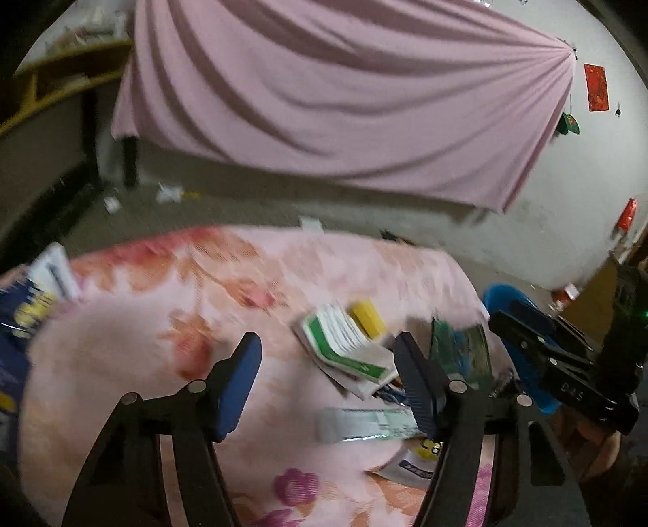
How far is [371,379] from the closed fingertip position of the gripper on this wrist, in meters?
0.042

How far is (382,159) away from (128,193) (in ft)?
3.661

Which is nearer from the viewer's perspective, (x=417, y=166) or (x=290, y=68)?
(x=290, y=68)

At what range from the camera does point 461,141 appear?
795 mm

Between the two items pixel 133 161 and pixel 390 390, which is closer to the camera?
pixel 390 390

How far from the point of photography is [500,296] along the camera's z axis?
38.8 cm

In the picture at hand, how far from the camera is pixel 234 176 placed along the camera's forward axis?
0.968 metres

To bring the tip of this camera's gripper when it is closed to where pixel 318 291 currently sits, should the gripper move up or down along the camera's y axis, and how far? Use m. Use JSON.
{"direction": "up", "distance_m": 0.021}

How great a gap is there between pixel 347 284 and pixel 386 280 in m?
0.042

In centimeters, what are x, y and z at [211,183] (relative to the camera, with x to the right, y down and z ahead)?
(-50.6, -40.1, 97.2)

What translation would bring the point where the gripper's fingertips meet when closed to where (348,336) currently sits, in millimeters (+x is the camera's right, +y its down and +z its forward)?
(17, 11, 48)

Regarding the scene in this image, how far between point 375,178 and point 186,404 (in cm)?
98.1

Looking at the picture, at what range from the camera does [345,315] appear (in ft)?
0.622

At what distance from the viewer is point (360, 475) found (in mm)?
98

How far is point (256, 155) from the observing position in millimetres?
793

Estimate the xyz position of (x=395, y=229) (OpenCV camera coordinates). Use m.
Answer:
(0.353, -0.225, 1.222)

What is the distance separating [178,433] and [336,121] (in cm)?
91.9

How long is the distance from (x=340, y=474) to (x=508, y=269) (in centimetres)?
192.2

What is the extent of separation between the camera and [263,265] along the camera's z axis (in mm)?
187

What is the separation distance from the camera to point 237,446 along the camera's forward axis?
0.307ft

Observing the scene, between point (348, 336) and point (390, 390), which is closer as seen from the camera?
point (390, 390)

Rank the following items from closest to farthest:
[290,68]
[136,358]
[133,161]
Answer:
1. [136,358]
2. [290,68]
3. [133,161]

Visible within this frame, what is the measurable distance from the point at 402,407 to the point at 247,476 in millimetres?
110

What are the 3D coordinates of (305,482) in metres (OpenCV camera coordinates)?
(-0.009, 0.100, 0.088)

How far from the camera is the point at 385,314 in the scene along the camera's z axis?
8.03 inches

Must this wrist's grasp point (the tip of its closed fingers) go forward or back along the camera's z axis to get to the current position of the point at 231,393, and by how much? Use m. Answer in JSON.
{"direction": "back", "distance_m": 0.054}

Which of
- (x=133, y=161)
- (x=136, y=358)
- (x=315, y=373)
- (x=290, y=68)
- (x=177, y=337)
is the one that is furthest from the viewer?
(x=133, y=161)
